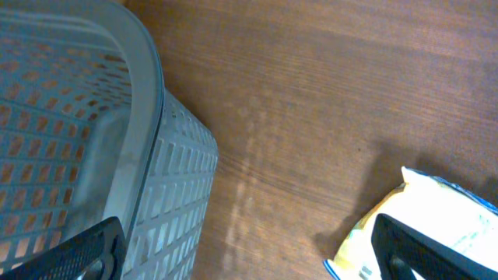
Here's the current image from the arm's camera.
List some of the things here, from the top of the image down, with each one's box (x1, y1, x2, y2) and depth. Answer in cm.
gray plastic basket: [0, 0, 218, 279], 43.7 cm
white plastic bag: [324, 167, 498, 280], 31.5 cm

